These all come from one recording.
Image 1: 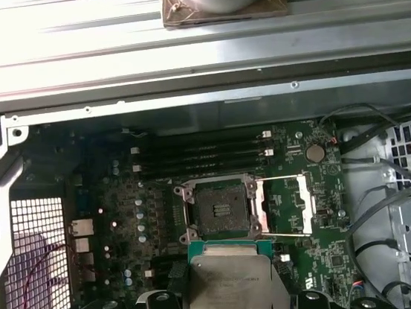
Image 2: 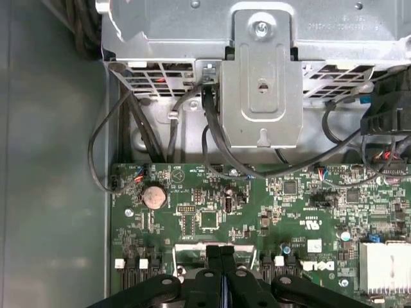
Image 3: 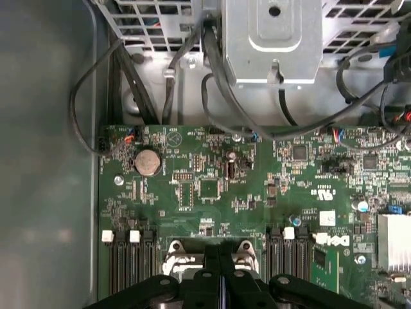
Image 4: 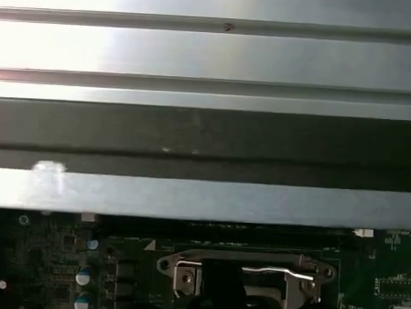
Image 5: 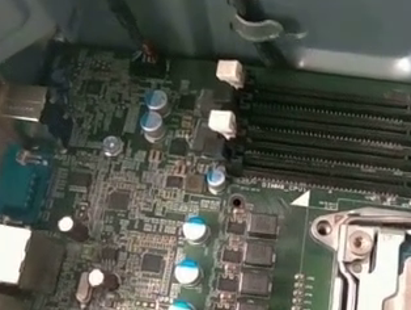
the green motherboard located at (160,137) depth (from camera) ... 0.20 metres
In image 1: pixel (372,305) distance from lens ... 0.10 metres
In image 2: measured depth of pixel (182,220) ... 0.23 metres
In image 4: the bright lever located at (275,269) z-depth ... 0.21 metres
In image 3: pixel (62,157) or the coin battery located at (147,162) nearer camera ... Pixel (62,157)
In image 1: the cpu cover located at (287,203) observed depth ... 0.33 metres
